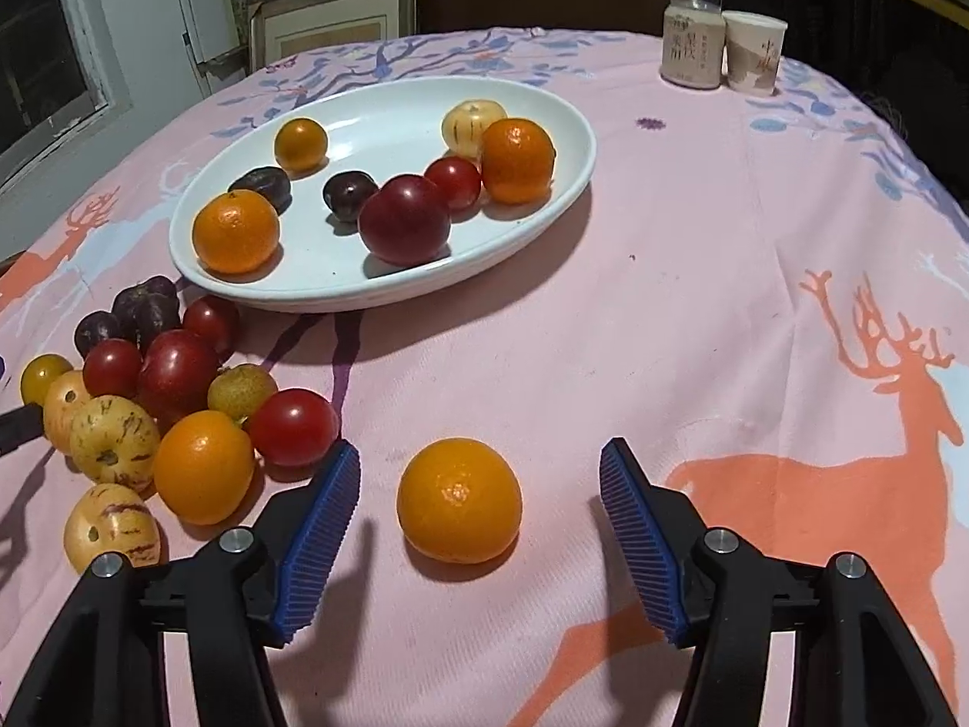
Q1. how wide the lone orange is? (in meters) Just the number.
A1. 0.035

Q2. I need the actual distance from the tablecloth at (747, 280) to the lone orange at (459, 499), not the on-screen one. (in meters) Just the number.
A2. 0.167

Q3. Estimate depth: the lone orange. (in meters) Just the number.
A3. 0.118

